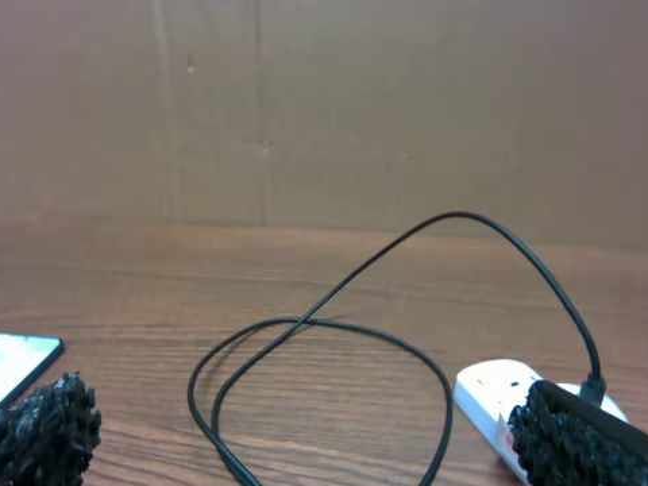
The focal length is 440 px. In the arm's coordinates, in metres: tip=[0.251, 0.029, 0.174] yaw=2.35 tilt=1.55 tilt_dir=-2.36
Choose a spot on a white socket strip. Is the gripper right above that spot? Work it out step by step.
White socket strip: pixel (494, 397)
Going straight down, the gripper lands: below the image
Gap right in the image ≈ 0.126 m
Gap up in the image ≈ 0.160 m
Image right, in the arm's axes = (cos(yaw), sin(yaw)) = (cos(2.35), sin(2.35)) = (-0.703, 0.711)
Image up, in the arm's axes = (-sin(yaw), cos(yaw)) = (-0.711, -0.703)
Move = gap right × image right + gap up × image up = 0.126 × (-0.703, 0.711) + 0.160 × (-0.711, -0.703) = (-0.202, -0.023) m
New position = tip + move = (0.251, 0.029) + (-0.202, -0.023) = (0.049, 0.006) m
Distance to move = √((-0.202)² + (-0.023)²) = 0.203 m
Lined up (within 0.02 m)? 0.203 ≥ 0.02, so no
